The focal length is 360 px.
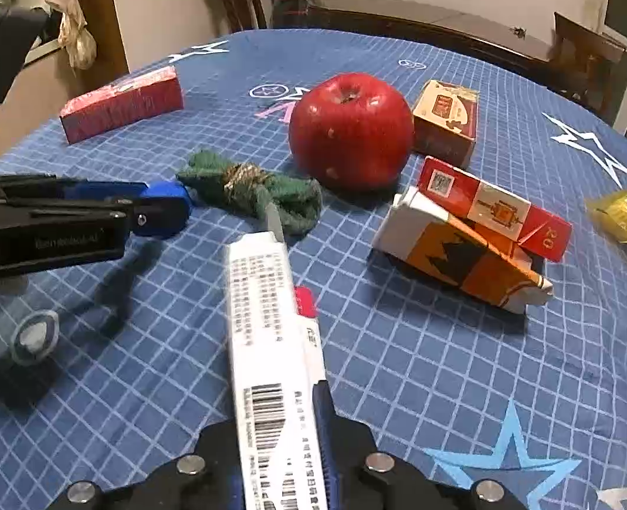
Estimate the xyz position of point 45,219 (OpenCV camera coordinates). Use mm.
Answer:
(-91, -16, 99)

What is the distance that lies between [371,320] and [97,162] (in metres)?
0.262

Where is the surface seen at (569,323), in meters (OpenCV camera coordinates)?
(0.141, 0.031, 0.158)

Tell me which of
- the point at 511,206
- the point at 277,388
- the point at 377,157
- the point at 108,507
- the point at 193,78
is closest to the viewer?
the point at 108,507

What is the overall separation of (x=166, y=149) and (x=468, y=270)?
240mm

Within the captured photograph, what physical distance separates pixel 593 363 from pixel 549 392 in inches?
1.55

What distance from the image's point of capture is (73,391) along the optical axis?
0.128 meters

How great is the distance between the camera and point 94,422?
118 mm

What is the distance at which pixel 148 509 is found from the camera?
53 millimetres

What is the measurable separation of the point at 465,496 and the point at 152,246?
18.9 centimetres

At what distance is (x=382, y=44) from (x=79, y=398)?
624 mm

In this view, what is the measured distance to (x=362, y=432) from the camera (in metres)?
0.088

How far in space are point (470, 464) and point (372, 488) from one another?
7.1cm

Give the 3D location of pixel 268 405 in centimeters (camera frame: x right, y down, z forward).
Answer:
(-1.1, 3.7, 8.2)

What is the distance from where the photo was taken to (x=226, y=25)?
1.626 meters

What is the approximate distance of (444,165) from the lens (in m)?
0.176

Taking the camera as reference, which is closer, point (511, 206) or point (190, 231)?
point (511, 206)

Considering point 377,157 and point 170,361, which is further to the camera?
point 377,157

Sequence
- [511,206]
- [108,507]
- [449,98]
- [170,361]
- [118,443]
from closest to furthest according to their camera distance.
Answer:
[108,507] → [118,443] → [170,361] → [511,206] → [449,98]

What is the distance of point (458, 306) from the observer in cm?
16.5

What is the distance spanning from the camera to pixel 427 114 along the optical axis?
0.846 feet

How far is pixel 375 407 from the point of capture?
131mm

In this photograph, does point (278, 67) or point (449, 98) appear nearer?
point (449, 98)
